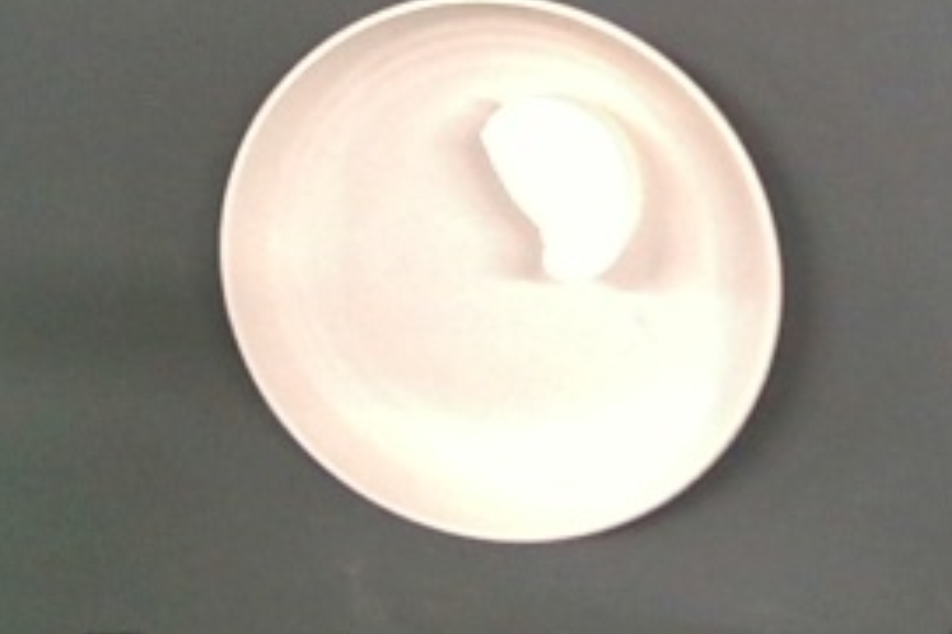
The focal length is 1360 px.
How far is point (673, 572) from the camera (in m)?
0.513
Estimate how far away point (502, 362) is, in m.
0.494
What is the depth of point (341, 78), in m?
0.469
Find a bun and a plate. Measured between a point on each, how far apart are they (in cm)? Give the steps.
Bun: pixel (565, 183), depth: about 44.4 cm
Plate: pixel (404, 376), depth: about 50.1 cm
Difference in the image plane: about 9.3 cm
Depth difference = 50.1 - 44.4 = 5.7 cm
Total distance = sqrt(difference in the image plane^2 + depth difference^2) = sqrt(9.3^2 + 5.7^2) = 10.9 cm
